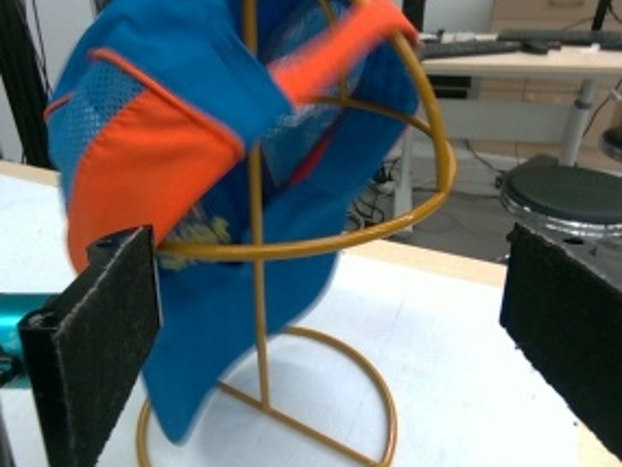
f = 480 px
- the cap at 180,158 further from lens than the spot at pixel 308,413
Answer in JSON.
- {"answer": false}
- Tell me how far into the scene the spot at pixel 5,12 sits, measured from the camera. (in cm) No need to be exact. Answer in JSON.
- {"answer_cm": 122}
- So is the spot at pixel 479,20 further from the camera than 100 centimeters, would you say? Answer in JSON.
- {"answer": true}
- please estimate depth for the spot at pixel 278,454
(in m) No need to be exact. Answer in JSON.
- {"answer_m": 0.27}
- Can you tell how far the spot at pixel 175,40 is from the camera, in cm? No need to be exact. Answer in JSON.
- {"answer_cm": 13}
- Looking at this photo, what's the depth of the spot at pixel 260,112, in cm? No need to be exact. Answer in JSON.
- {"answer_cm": 14}
